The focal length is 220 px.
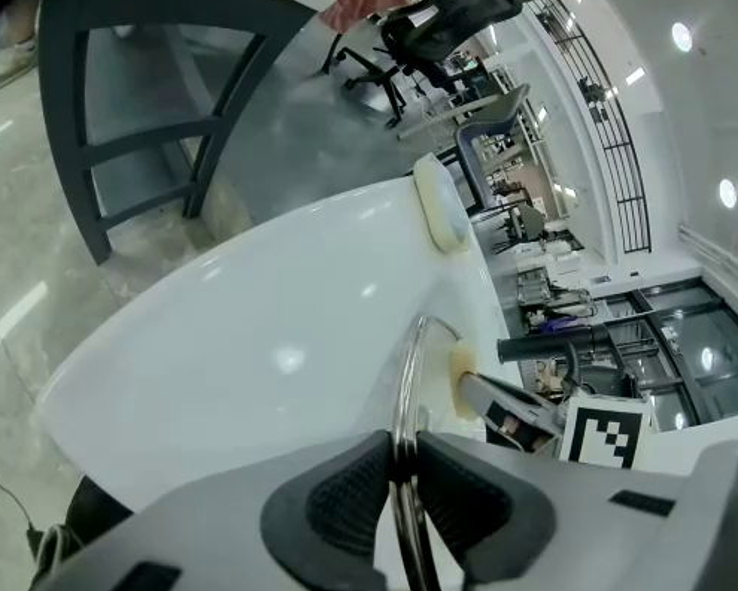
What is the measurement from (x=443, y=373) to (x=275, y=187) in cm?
77.2

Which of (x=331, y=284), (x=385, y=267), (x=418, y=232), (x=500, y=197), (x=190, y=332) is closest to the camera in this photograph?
(x=190, y=332)

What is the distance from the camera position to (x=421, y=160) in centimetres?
21.3

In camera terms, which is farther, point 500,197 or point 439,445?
point 500,197

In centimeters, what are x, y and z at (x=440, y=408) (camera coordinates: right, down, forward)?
(6.9, 11.0, 19.5)

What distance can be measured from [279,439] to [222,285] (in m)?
0.068

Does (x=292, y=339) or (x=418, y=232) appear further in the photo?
(x=418, y=232)

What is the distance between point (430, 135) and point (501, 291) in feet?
6.812

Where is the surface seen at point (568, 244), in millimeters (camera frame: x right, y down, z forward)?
(4121, -1226, 3668)

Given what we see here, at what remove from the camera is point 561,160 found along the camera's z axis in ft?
10.852

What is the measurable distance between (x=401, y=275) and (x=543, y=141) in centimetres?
563.2

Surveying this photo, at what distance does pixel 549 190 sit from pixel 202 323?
5.497 metres

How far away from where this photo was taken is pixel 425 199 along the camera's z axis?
211 mm

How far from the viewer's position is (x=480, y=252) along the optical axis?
0.334 metres

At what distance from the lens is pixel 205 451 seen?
63 millimetres

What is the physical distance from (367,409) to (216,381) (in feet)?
0.265

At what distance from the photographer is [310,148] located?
84.3 cm

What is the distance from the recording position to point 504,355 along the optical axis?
0.323 m

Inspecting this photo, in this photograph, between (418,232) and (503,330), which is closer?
(418,232)

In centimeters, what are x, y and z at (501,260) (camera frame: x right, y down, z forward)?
(197.6, -57.5, 305.3)

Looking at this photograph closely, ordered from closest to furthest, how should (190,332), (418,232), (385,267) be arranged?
(190,332) → (385,267) → (418,232)

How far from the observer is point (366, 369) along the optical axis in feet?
0.414

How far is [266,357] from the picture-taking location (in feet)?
0.296
